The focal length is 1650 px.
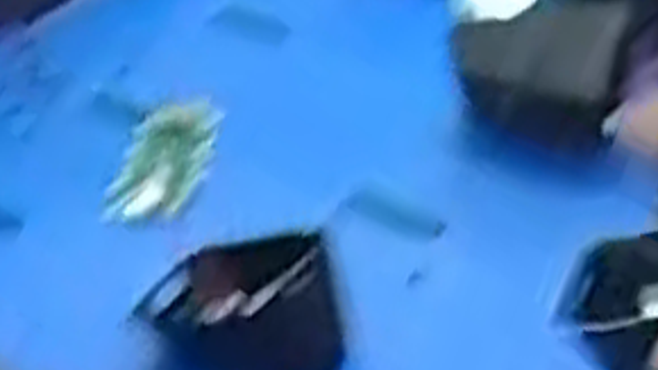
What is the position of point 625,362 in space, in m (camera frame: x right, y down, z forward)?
(0.080, 0.048, 0.440)

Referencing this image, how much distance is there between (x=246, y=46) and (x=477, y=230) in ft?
0.504

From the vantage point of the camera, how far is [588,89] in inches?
22.19

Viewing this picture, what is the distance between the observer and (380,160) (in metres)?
0.619

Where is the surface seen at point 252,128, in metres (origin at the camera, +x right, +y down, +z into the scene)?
(-0.029, -0.022, 0.640)

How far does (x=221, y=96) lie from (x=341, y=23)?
62 mm

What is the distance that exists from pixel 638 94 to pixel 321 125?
0.462ft

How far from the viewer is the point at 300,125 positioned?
0.641 m

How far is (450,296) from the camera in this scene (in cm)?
56.2

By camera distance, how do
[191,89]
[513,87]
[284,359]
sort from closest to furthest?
[284,359] < [513,87] < [191,89]

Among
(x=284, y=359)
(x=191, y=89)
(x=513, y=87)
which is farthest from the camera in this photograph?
(x=191, y=89)

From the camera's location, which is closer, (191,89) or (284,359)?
(284,359)

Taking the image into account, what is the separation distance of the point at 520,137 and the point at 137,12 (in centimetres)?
20.6

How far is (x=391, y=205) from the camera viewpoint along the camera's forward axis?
0.600 metres

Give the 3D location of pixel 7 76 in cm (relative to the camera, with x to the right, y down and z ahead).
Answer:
(-13.3, -4.5, 70.6)

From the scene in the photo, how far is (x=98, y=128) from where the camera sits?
0.660m

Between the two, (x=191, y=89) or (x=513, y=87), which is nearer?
(x=513, y=87)

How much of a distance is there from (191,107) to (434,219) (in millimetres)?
122

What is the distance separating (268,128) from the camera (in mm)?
641

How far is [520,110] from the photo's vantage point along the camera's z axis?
23.17 inches

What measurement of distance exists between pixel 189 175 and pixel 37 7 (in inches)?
5.75

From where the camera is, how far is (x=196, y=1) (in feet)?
2.345
